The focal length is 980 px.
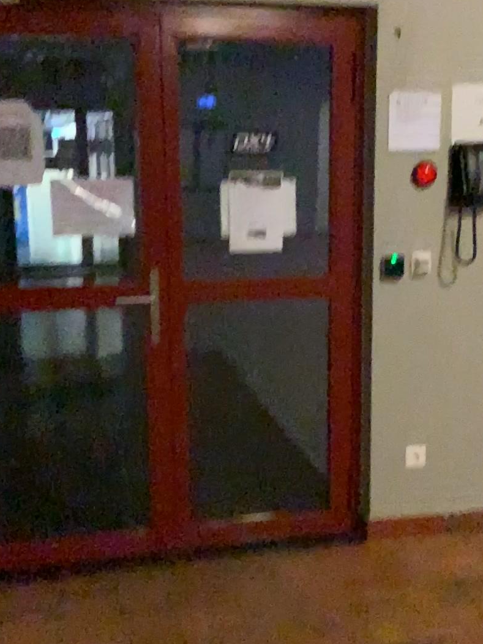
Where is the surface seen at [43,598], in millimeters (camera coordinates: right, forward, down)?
(-718, 3602, 1008)

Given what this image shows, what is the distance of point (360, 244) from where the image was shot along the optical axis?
12.3ft

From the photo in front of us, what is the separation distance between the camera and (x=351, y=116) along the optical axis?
3.68 m

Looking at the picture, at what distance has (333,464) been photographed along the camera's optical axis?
391 centimetres

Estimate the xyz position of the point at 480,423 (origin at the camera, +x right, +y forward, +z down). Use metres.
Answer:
(0.99, 4.01, 0.42)

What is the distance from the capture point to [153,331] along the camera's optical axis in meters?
3.79

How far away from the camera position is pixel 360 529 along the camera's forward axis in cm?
400

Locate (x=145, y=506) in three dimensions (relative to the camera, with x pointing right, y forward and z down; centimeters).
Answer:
(-40, 413, 77)

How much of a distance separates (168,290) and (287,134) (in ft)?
4.34

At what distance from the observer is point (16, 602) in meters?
3.56

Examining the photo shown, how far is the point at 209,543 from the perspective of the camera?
3.96m

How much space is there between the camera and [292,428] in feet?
16.3

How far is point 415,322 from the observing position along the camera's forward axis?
12.7 ft

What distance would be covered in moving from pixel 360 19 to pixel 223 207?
0.87 meters
